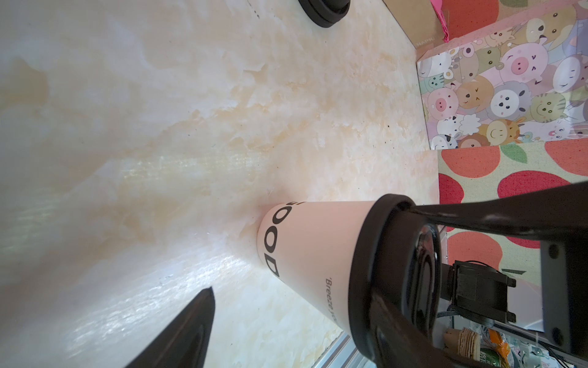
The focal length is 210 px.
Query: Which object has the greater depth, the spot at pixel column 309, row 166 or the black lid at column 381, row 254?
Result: the spot at pixel column 309, row 166
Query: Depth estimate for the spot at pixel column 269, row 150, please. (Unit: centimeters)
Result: 19.4 centimeters
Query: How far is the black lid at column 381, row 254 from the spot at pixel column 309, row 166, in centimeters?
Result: 14.2 centimeters
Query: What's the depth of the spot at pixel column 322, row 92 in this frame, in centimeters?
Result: 24.5 centimeters
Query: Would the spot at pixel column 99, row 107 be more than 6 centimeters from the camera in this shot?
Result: yep
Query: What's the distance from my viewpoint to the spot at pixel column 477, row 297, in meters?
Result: 0.340 meters
